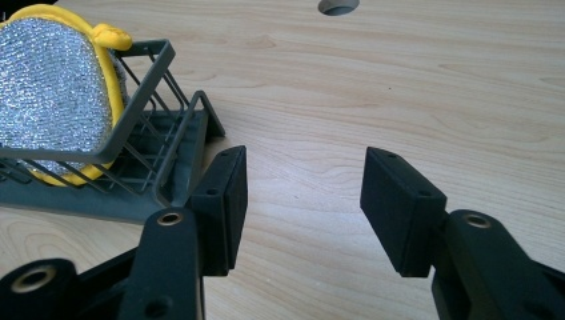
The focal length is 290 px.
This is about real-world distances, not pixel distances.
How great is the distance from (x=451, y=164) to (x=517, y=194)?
42mm

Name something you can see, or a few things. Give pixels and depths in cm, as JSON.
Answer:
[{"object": "scrubber", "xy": [47, 87], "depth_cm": 18.2}]

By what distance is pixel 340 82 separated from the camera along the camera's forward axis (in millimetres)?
276

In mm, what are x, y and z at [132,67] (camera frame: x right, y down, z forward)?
(-191, -118, 368)

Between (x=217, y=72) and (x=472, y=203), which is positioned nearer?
(x=472, y=203)

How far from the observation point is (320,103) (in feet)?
0.874

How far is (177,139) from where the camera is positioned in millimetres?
195

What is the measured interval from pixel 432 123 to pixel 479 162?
0.045 meters

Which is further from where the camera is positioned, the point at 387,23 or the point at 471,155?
the point at 387,23

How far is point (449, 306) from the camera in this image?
0.066 m

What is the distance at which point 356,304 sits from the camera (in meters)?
0.172

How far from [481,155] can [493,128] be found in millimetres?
27

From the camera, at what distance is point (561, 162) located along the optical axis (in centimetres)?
19.3

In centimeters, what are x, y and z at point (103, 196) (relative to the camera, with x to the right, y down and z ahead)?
(-14.4, 3.0, 23.2)

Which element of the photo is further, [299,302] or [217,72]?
[217,72]

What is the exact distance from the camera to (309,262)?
0.627ft

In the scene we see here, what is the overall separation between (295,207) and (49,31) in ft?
0.634

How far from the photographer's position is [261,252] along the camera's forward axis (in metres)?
0.201
